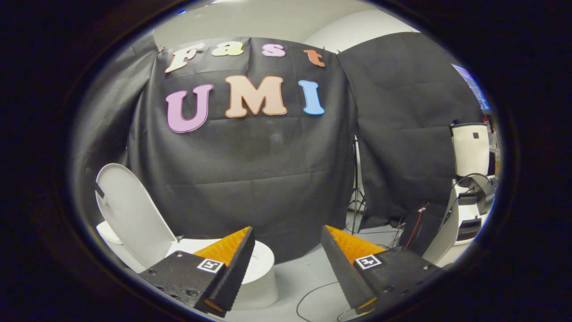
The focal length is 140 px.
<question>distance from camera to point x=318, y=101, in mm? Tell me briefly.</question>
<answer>The range from the camera to point x=318, y=101 is 870 millimeters.</answer>
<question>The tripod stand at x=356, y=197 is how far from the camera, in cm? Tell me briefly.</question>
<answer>In this image, the depth of the tripod stand at x=356, y=197 is roughly 106.0 centimeters.</answer>
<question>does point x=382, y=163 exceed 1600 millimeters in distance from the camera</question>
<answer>No.</answer>
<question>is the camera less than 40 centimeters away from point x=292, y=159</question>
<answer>No.</answer>
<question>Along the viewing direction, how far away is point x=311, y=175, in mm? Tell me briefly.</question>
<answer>Seen from the camera, point x=311, y=175 lies at a depth of 797 millimeters.</answer>
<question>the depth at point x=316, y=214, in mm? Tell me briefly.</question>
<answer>Point x=316, y=214 has a depth from the camera of 829 millimeters.</answer>
